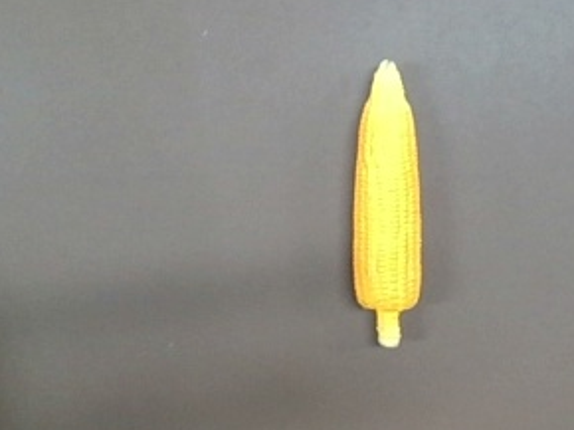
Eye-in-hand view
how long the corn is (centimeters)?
around 20.8 centimetres
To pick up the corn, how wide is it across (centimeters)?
4.5 centimetres
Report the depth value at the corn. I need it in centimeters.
I'd say 53.7 centimetres.
